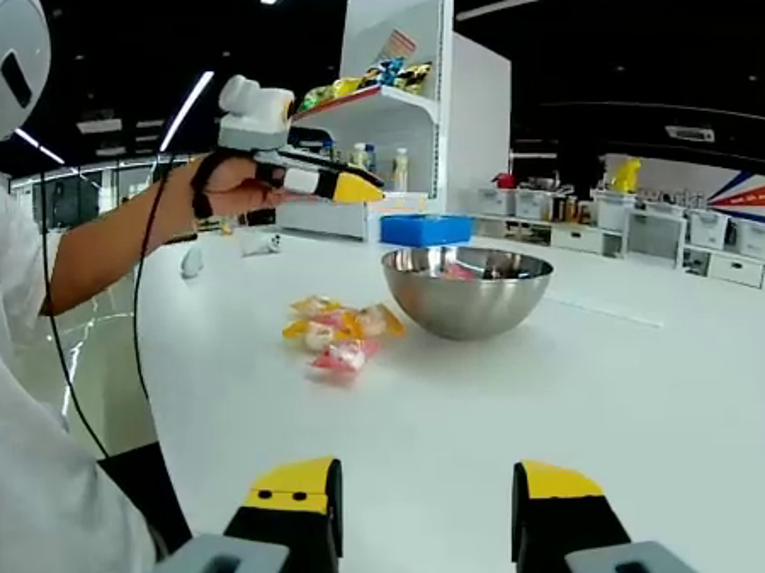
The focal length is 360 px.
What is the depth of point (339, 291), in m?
0.595
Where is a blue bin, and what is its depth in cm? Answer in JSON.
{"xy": [408, 230], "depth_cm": 109.5}
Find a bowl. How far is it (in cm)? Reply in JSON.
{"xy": [464, 293], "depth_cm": 33.2}
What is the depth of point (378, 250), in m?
1.003
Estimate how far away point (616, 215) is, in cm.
216.6
